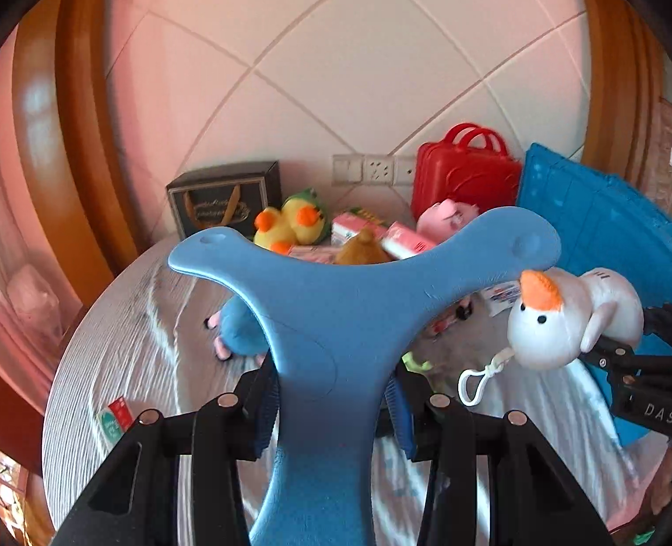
> What depth would a depth sensor at the camera report for the yellow plush duck located at 284,227? If something is missing from the image, reply 'skip'.
about 56.8 centimetres
> Depth-wise, the cloth-covered table located at 125,335 or the surface at 291,459: which comes first? If something is missing from the image, reply 'skip'.
the surface at 291,459
> In terms of distance to the camera, which is greater: the surface at 397,142 or the surface at 391,362?
the surface at 397,142
> At which pixel can you see a red case, and how far away, in centimetres? If something is missing from the image, reply 'skip'.
464,176, 52.1 centimetres
